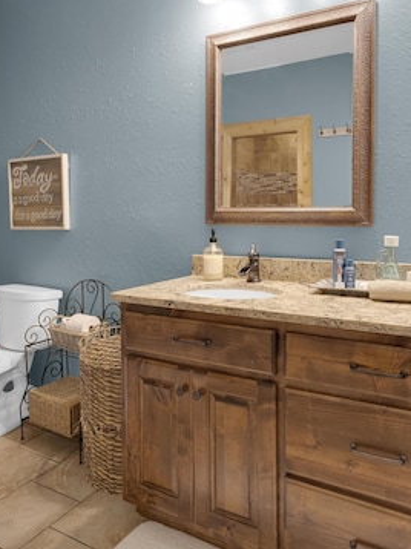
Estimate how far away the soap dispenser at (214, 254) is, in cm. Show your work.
Opposite edges: (213, 228), (213, 280)
Actual size ≈ 21.8 cm
Size in the image = 280 - 228 = 52 px
Focal length ≈ 420 px
Distance from the camera = focal length × actual size / size in the image = 420 × 21.8 / 52 = 176.1 cm
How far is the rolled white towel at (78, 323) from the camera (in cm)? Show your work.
Opposite edges: (60, 318), (100, 324)
Actual size ≈ 19.3 cm
Size in the image = √((100 - 60)² + (324 - 318)²) = 40 px
Distance from the camera = focal length × actual size / size in the image = 420 × 19.3 / 40 = 202.7 cm
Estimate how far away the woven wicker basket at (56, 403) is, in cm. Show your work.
Opposite edges: (67, 376), (67, 438)
Actual size ≈ 29.9 cm
Size in the image = 438 - 376 = 62 px
Distance from the camera = focal length × actual size / size in the image = 420 × 29.9 / 62 = 202.5 cm
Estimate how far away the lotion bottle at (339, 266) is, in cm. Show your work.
Opposite edges: (340, 239), (337, 287)
Actual size ≈ 17.1 cm
Size in the image = √((340 - 337)² + (287 - 239)²) = 48 px
Distance from the camera = focal length × actual size / size in the image = 420 × 17.1 / 48 = 149.6 cm
